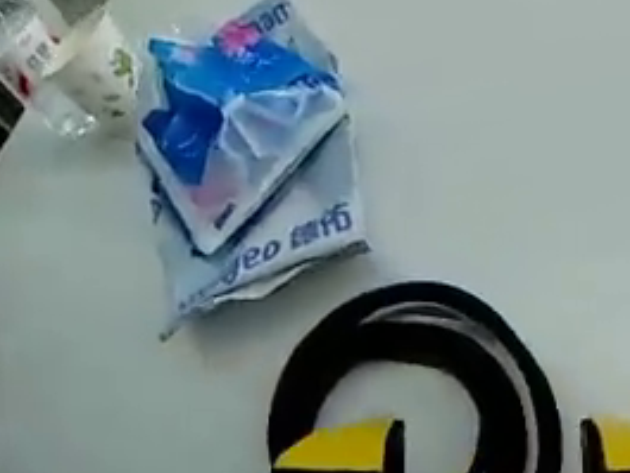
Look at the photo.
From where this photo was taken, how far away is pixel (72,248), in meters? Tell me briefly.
It's roughly 0.336 m from the lens.
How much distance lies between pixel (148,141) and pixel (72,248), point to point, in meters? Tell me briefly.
Best guess: 0.102 m.
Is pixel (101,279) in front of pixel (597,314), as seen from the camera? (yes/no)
No.
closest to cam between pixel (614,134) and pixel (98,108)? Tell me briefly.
Pixel (614,134), I think.
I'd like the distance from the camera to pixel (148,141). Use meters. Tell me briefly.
0.305 m from the camera.
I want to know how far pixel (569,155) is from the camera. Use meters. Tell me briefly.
Estimated at 0.177 m.
